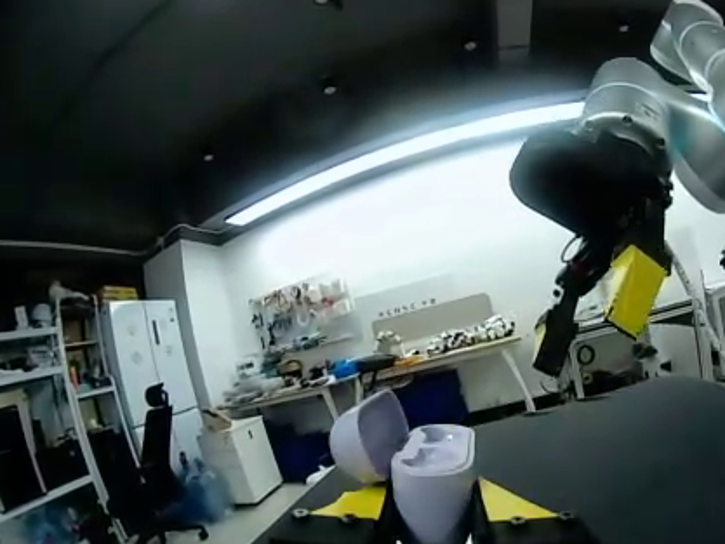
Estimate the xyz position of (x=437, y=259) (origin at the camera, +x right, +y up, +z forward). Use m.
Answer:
(0.646, 0.111, 3.166)

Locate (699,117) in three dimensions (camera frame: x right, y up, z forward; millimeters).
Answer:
(297, 173, 215)

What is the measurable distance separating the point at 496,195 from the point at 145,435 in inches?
132.76

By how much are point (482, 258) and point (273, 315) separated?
2.107 m

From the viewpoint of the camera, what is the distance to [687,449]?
0.795 ft

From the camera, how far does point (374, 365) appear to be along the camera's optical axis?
2631mm

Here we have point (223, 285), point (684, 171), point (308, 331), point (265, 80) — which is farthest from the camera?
point (223, 285)

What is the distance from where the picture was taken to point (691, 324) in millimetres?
1668

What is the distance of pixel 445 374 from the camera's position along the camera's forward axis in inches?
106.43

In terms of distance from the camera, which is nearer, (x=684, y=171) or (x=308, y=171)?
(x=684, y=171)

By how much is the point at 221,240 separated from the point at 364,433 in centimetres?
443.5

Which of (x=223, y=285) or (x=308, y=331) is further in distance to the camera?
(x=223, y=285)

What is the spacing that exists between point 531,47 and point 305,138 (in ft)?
7.201

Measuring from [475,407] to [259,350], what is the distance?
88.90 inches

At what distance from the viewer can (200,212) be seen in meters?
3.778

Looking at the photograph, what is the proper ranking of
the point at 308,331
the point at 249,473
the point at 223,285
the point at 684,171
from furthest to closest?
1. the point at 223,285
2. the point at 308,331
3. the point at 249,473
4. the point at 684,171

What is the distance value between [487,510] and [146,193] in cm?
433.9

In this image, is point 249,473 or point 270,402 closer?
point 249,473

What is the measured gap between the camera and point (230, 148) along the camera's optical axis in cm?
350.7

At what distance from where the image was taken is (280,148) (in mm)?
3459

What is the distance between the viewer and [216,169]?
3.698 metres

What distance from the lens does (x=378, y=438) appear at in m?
0.094

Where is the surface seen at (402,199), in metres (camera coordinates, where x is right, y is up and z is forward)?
(0.353, 0.688, 3.393)
